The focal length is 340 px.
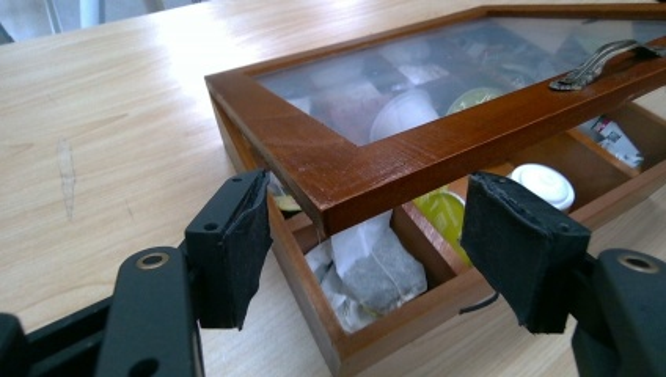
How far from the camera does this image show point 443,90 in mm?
199

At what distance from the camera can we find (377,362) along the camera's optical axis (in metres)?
0.173

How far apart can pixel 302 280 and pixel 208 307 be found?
7.2cm

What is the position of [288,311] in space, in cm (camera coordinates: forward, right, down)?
(19.0, -2.5, 6.9)

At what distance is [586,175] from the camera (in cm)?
21.7

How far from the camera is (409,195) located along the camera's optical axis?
110 millimetres

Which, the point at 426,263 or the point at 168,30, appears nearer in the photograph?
the point at 426,263

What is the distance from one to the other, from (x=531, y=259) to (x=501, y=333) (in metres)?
0.140

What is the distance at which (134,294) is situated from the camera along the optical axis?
6.0 cm

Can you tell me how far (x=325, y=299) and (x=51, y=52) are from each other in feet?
1.353

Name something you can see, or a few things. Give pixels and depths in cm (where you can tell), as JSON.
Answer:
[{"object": "white capsule", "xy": [541, 184], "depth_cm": 21.0}, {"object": "lid", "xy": [369, 168], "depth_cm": 10.1}, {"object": "metal handle", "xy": [597, 63]}, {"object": "tea bag", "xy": [376, 272], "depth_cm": 16.4}]

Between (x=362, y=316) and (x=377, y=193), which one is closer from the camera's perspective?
(x=377, y=193)

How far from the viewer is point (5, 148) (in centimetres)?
26.6

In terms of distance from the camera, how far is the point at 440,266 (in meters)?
0.159

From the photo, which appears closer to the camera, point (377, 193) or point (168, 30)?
point (377, 193)

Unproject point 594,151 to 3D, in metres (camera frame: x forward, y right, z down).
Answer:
(0.210, 0.162, -0.023)

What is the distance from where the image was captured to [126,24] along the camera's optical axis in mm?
401

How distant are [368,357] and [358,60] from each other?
0.201 metres
